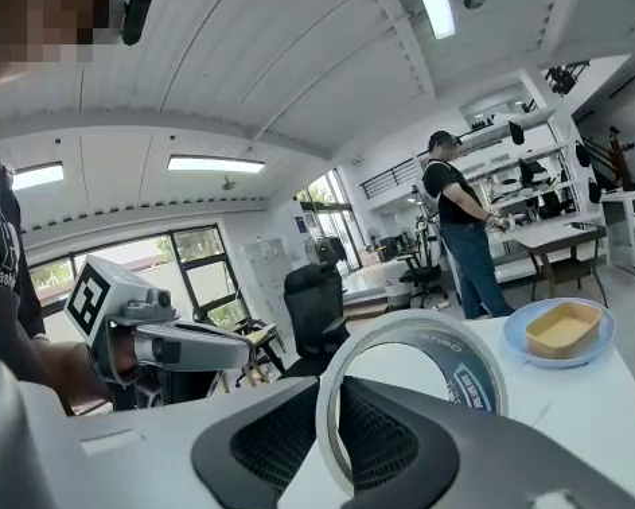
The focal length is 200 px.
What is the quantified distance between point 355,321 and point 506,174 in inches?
117.64

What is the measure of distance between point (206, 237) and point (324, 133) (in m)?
2.858

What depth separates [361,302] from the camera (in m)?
3.465

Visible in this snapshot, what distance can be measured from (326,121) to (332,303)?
8.596 ft

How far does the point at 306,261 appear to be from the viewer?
16.876 ft

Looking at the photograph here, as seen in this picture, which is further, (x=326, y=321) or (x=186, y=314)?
(x=186, y=314)

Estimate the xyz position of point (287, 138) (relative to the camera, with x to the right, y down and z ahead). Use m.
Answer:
(-0.450, -1.686, 2.780)

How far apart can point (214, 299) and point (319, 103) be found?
3.602 m

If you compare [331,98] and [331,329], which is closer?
[331,329]

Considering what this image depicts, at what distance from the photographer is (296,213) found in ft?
17.787

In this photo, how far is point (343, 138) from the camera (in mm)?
3270

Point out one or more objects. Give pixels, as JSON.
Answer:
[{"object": "tape", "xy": [479, 388]}]

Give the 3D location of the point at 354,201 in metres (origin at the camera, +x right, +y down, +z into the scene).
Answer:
(1.099, -1.619, 6.030)

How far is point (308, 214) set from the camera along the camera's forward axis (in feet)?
18.362

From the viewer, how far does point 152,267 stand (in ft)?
9.701

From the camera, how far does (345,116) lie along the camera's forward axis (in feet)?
8.860

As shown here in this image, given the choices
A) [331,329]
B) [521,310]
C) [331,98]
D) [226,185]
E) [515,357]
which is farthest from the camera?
[226,185]

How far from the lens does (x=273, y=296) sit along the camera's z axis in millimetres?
3641
